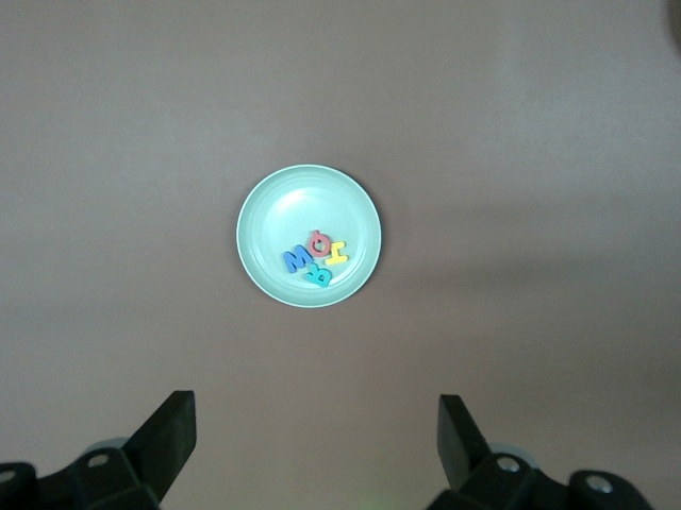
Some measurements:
Query: How much distance separates the camera from the mint plate at pixel (309, 202)? Give it in inches. Just the number.
Result: 22.7
Query: Please report the distance between the lens and the surface at (454, 92). Give it in inches. Just the number.
Result: 21.7
Query: So how far away from us is the surface at (635, 99) in this picture? Give it in inches. Just the number.
Result: 21.7
Query: How far into the scene is the surface at (532, 439), counting from the camera? Give it in inches. Just the number.
Result: 25.4
Query: In this picture, how far from the camera is the surface at (636, 349)? Give it in inches. Just the number.
Result: 24.4
Query: Estimate the camera's range to the surface at (328, 227). Give it in inches. Just the number.
Result: 23.0
